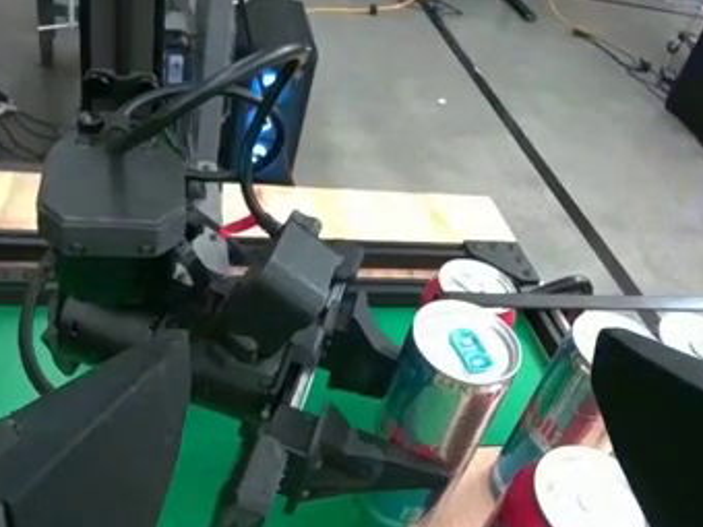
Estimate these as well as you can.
<question>What's the distance from my viewpoint to pixel (561, 58)?</question>
<answer>~381cm</answer>
<question>Pixel (435, 162) or pixel (123, 71), farther from camera?</question>
<answer>pixel (435, 162)</answer>
<question>Which has more distance from the camera: pixel (81, 492) or pixel (335, 81)?</question>
<answer>pixel (335, 81)</answer>
<question>Tell me: pixel (348, 67) or pixel (567, 180), which is nearer the camera?</question>
<answer>pixel (567, 180)</answer>
